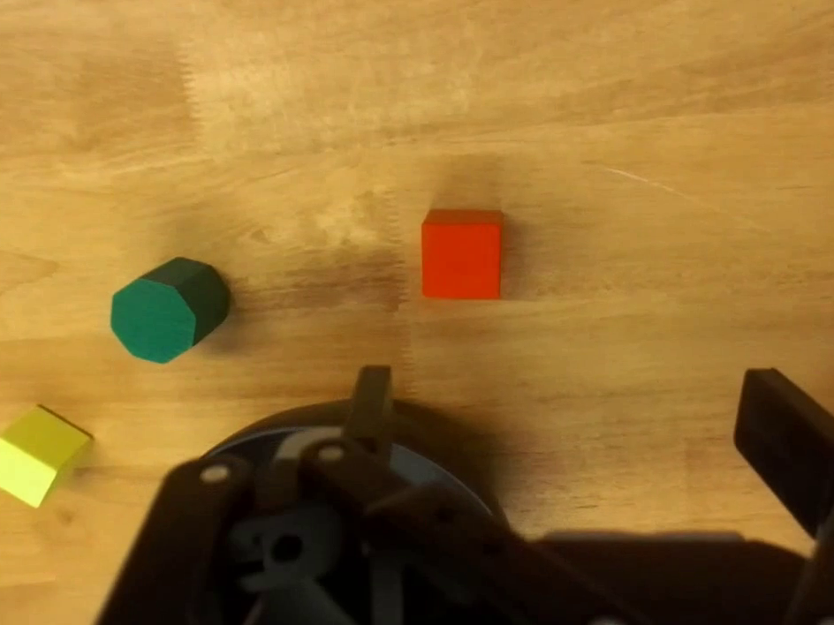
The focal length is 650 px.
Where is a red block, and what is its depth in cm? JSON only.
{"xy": [460, 229], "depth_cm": 26.1}
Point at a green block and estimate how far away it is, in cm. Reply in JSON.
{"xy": [174, 303], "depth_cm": 27.5}
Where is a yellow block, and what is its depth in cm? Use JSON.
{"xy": [33, 455], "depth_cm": 32.2}
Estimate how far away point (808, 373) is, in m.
0.30
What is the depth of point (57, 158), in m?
0.30
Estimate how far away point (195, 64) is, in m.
0.28
